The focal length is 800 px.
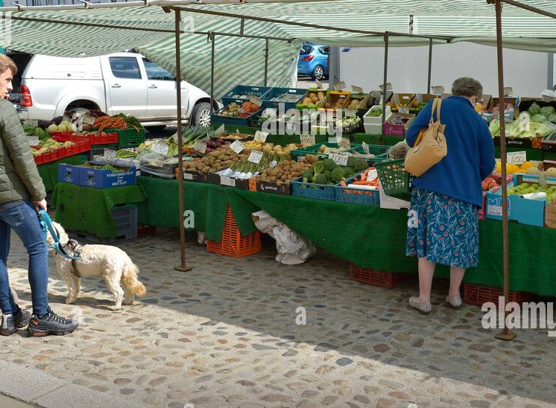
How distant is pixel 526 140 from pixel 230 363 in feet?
22.5

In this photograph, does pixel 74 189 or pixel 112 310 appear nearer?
pixel 112 310

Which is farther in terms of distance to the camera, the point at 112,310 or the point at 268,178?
the point at 268,178

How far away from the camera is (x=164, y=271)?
7.96m

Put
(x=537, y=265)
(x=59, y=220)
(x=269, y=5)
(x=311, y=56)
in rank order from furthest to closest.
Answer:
(x=311, y=56)
(x=59, y=220)
(x=269, y=5)
(x=537, y=265)

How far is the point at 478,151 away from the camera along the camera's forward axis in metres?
6.26

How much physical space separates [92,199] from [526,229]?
15.6ft

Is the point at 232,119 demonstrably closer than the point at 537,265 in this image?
No

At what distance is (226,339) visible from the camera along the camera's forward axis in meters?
6.10

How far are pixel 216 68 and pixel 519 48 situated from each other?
5.41 metres

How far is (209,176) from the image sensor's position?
27.7 ft

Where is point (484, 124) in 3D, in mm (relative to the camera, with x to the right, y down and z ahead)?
(1655, -634, 6290)

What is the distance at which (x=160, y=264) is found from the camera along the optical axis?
819 centimetres

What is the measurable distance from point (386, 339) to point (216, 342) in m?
1.28

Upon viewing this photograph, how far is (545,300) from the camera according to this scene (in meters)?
6.68

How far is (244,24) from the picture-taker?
12.9m

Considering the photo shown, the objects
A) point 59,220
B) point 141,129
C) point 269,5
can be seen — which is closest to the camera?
point 269,5

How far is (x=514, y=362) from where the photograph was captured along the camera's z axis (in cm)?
552

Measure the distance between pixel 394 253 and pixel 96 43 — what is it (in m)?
6.10

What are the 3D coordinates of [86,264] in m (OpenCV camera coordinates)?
(-1.61, 0.51, 6.79)

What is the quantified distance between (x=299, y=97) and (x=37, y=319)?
340 inches

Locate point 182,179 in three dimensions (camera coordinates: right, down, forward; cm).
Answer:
(-100, -26, 839)

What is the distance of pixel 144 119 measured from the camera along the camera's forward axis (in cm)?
1653
